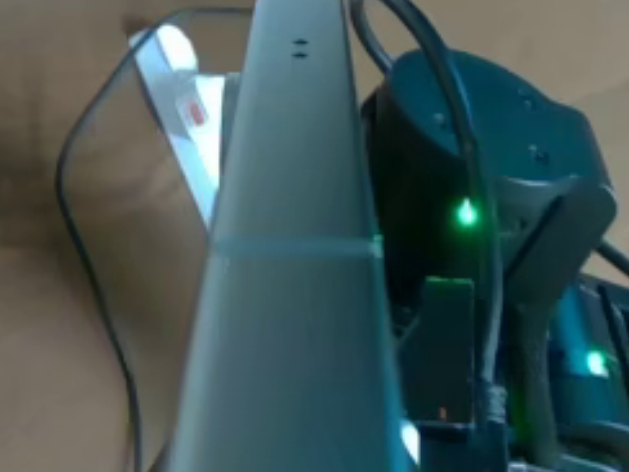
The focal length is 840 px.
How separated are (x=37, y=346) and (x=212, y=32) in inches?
18.02

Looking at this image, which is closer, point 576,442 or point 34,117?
point 576,442

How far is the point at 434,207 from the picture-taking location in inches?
8.39

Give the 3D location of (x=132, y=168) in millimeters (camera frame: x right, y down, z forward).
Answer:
(-137, -51, 628)

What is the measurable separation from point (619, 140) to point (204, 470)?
0.980 m

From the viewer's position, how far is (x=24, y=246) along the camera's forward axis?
1.621 ft

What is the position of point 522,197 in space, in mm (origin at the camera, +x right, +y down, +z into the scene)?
(54, -10, 218)

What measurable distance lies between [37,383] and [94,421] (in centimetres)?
4.8

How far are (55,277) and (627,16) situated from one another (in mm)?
724

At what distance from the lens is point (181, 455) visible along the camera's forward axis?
6.6 centimetres

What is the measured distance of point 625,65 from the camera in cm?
95.0

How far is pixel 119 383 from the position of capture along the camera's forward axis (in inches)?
20.93

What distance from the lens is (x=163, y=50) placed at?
0.674 metres

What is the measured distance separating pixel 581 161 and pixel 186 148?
1.606 feet

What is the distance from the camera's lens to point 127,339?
55.4 centimetres

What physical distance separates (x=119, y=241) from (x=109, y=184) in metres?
0.043

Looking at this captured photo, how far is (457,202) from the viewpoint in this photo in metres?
0.213

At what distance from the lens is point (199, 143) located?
67.6 cm

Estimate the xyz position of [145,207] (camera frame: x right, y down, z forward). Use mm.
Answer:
(-126, -22, 624)
